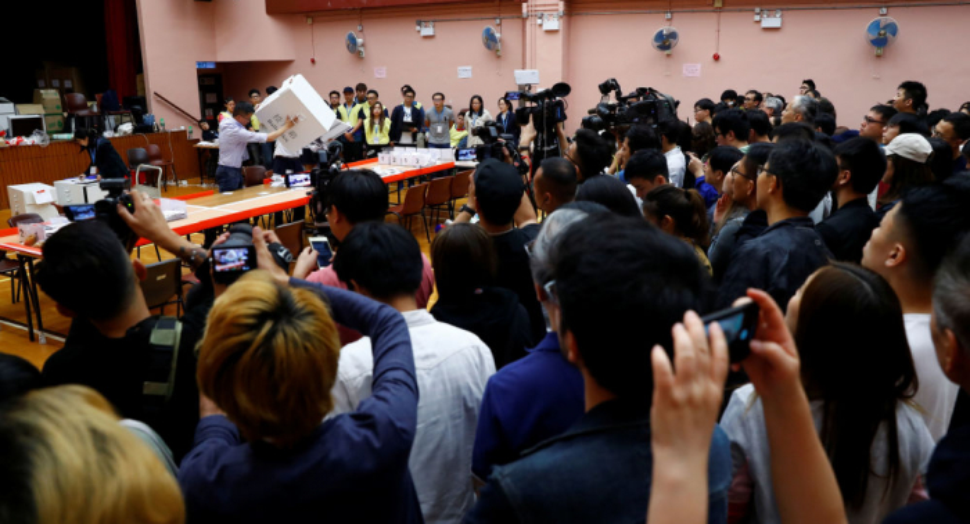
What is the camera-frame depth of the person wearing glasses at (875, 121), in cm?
527.0
